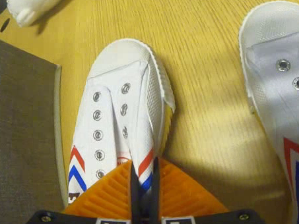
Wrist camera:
The bench at column 217, row 3 closer than pixel column 264, row 146? nope
Pixel column 120, row 47 closer than pixel column 263, row 101? nope
Pixel column 20, row 59 closer than pixel column 210, row 186? nope
Pixel column 88, row 154 closer than pixel column 211, row 198? nope
